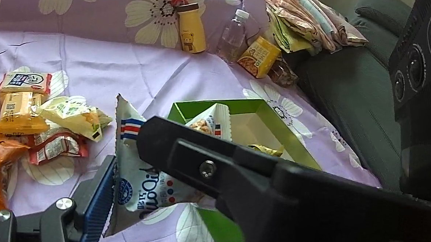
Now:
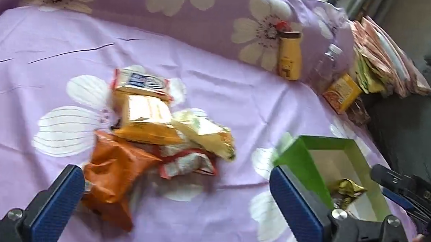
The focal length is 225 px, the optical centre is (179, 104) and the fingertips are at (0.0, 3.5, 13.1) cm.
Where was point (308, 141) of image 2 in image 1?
[186, 107]
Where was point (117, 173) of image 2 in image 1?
out of view
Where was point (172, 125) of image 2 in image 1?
[37, 114]
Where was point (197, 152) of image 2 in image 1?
[64, 135]
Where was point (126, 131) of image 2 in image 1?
[0, 126]
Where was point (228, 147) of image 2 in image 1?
[93, 126]
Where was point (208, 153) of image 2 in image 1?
[75, 135]
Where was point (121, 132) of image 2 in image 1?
out of view
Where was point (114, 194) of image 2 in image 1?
out of view
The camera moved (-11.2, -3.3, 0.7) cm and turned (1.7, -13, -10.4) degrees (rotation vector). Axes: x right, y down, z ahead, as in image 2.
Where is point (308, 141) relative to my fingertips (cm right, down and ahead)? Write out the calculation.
In image 1: (186, 107)
Lens distortion: too large to triangulate
Estimated depth ≈ 30.5 cm
Right of the camera ≈ 20.0 cm
Down from the camera ≈ 5.9 cm
From the fingertips = (right, down, depth) - fingertips = (20.0, 5.9, 30.5) - (0.0, 3.5, 13.1) = (20.0, 2.4, 17.4) cm
Between the fingers? no
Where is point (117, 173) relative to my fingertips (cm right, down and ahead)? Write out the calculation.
In image 1: out of view, so can't triangulate
Estimated depth ≈ 20.6 cm
Right of the camera ≈ -6.0 cm
Down from the camera ≈ 6.7 cm
From the fingertips = (right, down, depth) - fingertips = (-6.0, 6.7, 20.6) - (0.0, 3.5, 13.1) = (-6.0, 3.2, 7.5) cm
Between the fingers? no
